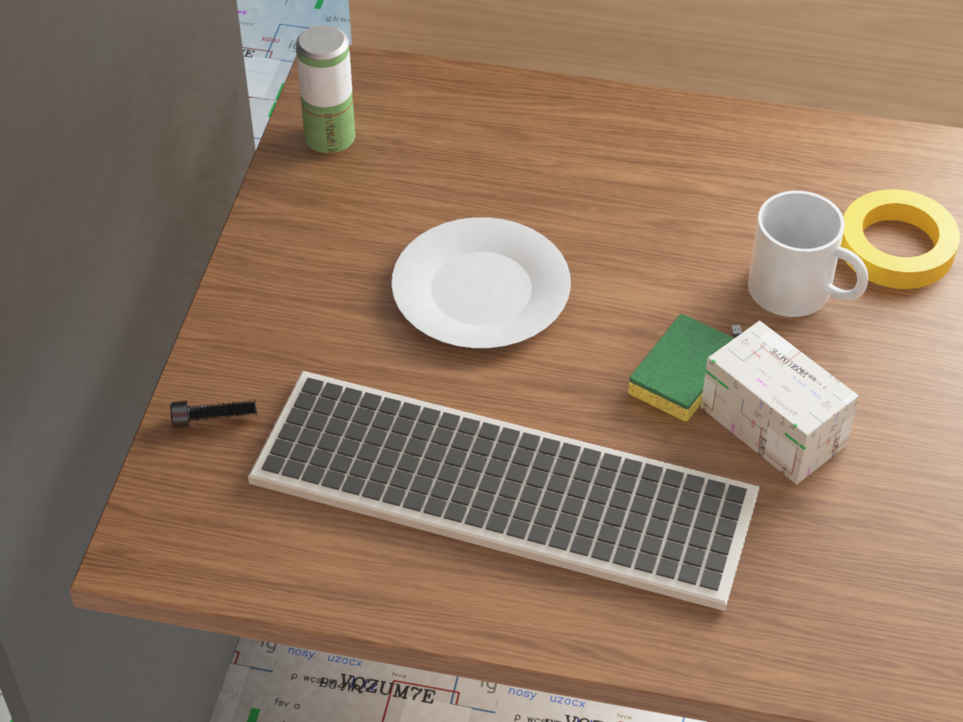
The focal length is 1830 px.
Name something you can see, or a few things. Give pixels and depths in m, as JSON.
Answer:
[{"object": "sponge", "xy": [677, 367], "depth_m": 1.691}, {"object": "keyboard", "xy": [509, 488], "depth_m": 1.609}]

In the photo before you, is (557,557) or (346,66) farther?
(346,66)

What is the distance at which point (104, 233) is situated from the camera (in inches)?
68.27

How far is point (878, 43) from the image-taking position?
2150mm

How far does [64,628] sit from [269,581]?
1.089 feet

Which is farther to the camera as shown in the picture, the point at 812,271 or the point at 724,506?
the point at 812,271

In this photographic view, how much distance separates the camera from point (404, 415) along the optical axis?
1.66 metres

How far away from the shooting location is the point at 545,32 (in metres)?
2.24

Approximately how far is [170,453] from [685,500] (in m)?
0.47

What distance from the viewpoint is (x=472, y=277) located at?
1794 mm

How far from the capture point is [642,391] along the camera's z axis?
1685 mm

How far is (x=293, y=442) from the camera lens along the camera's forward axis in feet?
5.40

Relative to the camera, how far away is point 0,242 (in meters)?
1.50

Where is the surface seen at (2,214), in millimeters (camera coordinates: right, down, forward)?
(-391, -119, 1490)

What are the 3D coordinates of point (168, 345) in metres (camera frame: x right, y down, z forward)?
(-0.340, -0.017, 1.983)

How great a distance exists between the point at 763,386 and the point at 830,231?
22.1cm

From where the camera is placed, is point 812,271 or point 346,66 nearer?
point 812,271

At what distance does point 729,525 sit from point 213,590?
0.45 m
